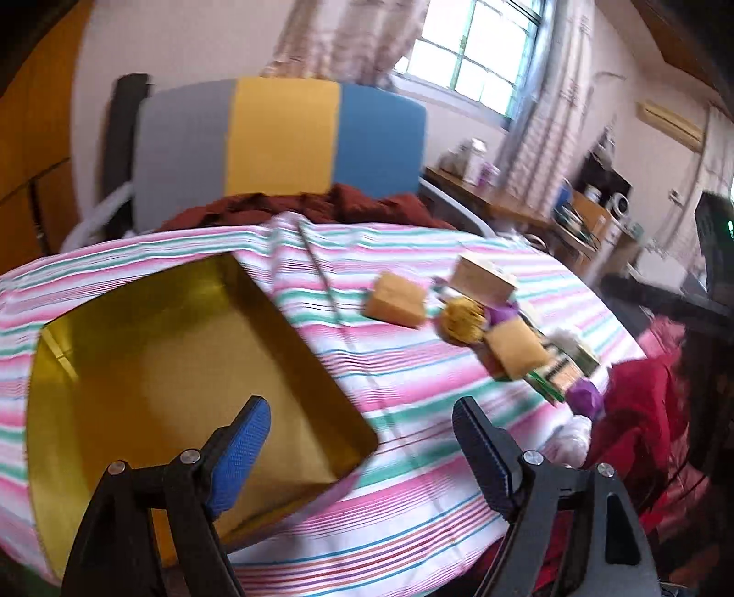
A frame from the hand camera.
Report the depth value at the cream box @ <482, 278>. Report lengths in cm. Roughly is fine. About 37cm.
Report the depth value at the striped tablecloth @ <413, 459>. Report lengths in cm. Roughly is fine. About 21cm.
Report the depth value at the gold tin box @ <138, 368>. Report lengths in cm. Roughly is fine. About 22cm.
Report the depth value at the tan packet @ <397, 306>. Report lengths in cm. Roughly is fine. About 32cm.
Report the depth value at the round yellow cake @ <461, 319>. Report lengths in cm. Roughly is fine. About 32cm.
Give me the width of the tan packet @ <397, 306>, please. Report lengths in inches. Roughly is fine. Probably around 3in.
